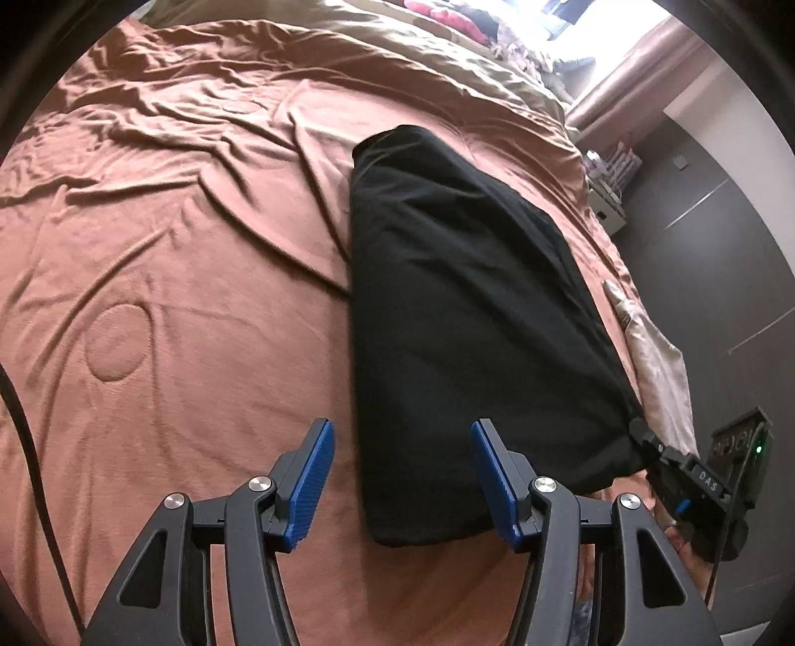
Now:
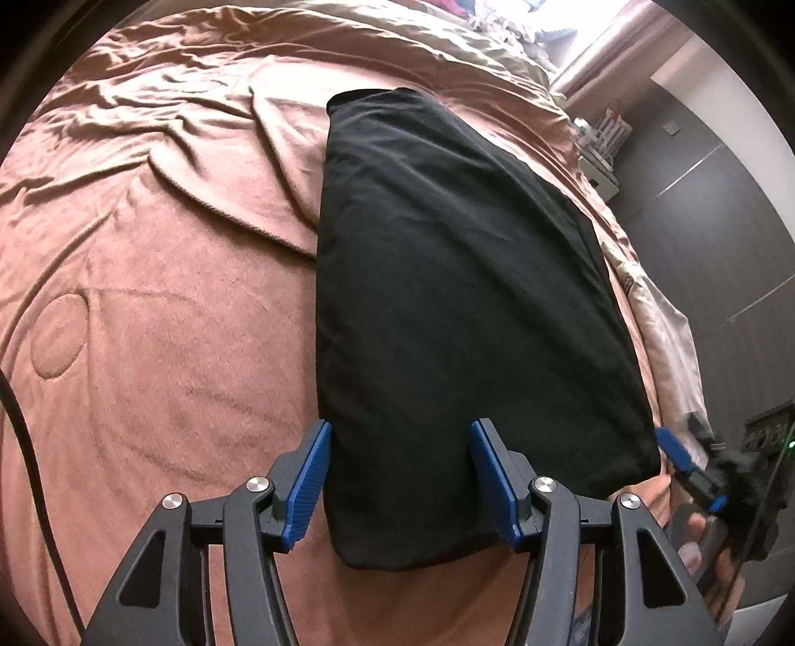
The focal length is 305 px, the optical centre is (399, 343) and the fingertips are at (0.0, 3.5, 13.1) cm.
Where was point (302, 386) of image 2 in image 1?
[350, 407]
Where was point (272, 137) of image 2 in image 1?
[315, 173]
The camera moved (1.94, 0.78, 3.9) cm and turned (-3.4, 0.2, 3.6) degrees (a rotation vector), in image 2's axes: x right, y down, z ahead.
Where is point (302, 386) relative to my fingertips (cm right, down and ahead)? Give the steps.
Match in image 1: (350, 407)
Lens distortion: small
Corrected for the turn = (350, 407) rotated by (3.4, -0.2, -3.6) degrees = (353, 391)
Disparity in x = 353 - 302 = 51 px
Pixels from centre = 353 - 399 = -46 px
Depth = (focal length × move right - pixels from centre × move ahead) / disparity = (305 × 1.94 - (-46) × 3.9) / 51 = (591.7 - (-179.4)) / 51 = 771.1 / 51 = 15.1 cm
Right of the camera ≈ -5.0 cm
Down from the camera ≈ 2.2 cm
From the fingertips = (right, down, depth) - fingertips = (-5.0, 2.2, 15.1) - (0.0, 3.5, 13.1) = (-5.0, -1.3, 2.0) cm
Between the fingers? no
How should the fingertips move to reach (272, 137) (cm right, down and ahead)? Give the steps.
Match in image 1: (315, 173)
Lens distortion: too large to triangulate
Depth by eye ≈ 20.0 cm
Right of the camera ≈ -10.8 cm
Down from the camera ≈ -17.6 cm
From the fingertips = (right, down, depth) - fingertips = (-10.8, -17.6, 20.0) - (0.0, 3.5, 13.1) = (-10.8, -21.1, 6.9) cm
Between the fingers? no
